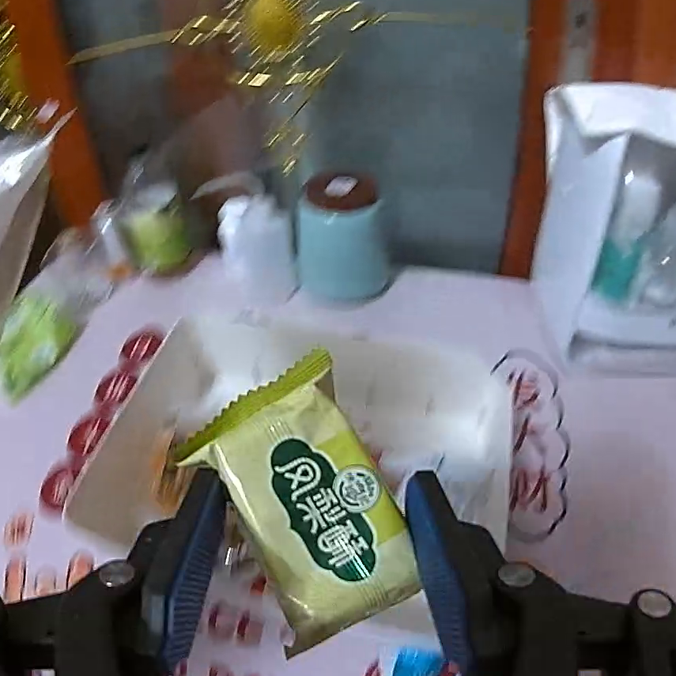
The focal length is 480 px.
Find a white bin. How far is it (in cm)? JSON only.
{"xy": [472, 413], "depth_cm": 44.8}
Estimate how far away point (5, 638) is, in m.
0.060
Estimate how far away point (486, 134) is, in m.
0.524
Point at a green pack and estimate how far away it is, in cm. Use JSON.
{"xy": [322, 507], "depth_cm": 11.0}
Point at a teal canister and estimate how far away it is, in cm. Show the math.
Pixel: (341, 239)
Edges: (341, 173), (345, 304)
Size in pixels = sqrt((345 - 341)^2 + (304 - 173)^2) = 131 px
True size ≈ 15.8 cm
Distance from the camera = focal length * true size / size in pixels = 480 * 15.8 / 131 = 57.9 cm
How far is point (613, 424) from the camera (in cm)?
43.6
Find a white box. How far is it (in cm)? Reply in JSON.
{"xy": [662, 247], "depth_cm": 37.2}
